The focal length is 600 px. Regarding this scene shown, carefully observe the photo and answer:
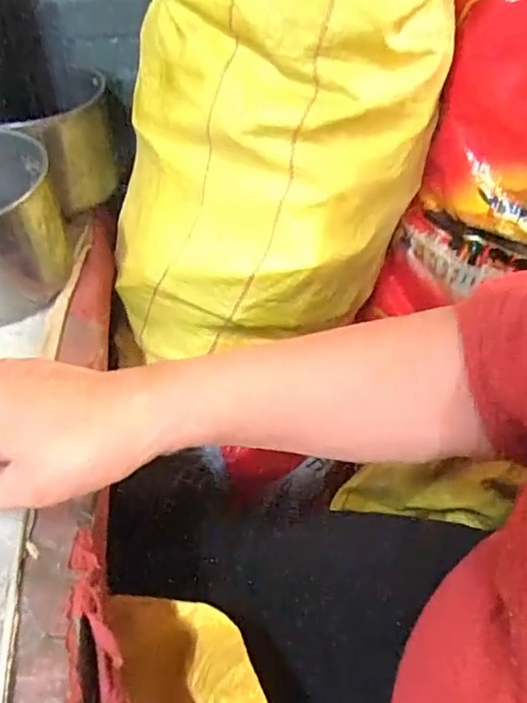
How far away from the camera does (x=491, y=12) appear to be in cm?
48.3

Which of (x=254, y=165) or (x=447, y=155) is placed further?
(x=447, y=155)

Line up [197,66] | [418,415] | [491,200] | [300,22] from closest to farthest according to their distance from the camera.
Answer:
1. [418,415]
2. [300,22]
3. [197,66]
4. [491,200]

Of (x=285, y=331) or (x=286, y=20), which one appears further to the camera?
(x=285, y=331)

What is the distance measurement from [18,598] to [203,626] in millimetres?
144

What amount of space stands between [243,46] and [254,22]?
0.052 ft

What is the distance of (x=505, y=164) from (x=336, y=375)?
9.43 inches

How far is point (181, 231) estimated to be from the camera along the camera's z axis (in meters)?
0.477

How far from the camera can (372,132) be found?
1.422 feet

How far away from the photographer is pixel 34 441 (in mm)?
282

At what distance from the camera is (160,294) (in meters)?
0.501

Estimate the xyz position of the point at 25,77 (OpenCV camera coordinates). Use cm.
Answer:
(-20.7, -23.7, 52.2)

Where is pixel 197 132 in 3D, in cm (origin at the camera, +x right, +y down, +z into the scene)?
(-4.9, -15.9, 44.2)

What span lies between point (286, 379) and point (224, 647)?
18.6cm

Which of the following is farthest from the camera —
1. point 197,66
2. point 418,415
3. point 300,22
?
point 197,66

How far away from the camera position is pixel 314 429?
1.106 ft

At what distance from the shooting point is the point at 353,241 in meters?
0.492

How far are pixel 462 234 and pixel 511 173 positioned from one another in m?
0.058

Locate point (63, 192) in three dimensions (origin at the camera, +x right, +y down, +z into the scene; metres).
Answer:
(-0.170, -0.135, 0.509)

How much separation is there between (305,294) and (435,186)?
14.6 cm

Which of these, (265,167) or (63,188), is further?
(63,188)

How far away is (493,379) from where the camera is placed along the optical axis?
300 mm

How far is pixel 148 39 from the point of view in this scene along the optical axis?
43.5cm
